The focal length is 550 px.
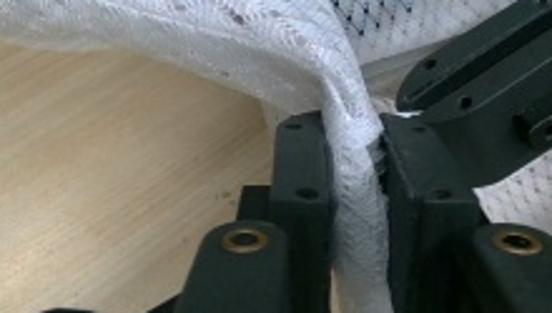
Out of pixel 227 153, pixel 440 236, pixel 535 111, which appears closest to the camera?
pixel 440 236

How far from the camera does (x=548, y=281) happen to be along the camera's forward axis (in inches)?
2.37

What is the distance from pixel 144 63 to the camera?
0.661 ft

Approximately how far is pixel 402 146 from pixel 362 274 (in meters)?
0.023

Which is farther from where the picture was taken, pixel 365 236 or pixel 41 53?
pixel 41 53

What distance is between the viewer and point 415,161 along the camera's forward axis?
3.36 inches

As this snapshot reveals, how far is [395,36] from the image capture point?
0.194 metres

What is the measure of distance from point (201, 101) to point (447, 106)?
0.113 metres

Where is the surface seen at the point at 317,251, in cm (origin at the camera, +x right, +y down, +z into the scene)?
(0.6, 1.4, 7.9)

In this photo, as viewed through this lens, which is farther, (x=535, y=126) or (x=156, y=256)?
(x=156, y=256)

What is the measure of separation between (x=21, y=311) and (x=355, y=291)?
10.5 centimetres

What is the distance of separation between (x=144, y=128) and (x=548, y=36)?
0.132 meters

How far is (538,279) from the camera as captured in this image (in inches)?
2.38

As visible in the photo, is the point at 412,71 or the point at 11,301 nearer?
the point at 412,71

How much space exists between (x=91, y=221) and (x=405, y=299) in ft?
0.386

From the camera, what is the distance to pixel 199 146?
18.7cm

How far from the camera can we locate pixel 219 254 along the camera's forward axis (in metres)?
0.068

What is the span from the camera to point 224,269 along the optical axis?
0.065m

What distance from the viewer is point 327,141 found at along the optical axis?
9.6 centimetres

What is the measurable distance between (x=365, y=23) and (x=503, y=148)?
0.102 meters

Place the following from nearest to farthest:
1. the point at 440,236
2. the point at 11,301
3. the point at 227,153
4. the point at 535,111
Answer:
the point at 440,236, the point at 535,111, the point at 11,301, the point at 227,153

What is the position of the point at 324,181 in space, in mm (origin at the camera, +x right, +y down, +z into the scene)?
(8, 4, 83)

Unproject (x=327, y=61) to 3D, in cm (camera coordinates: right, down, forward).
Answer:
(0.9, -1.7, 9.7)
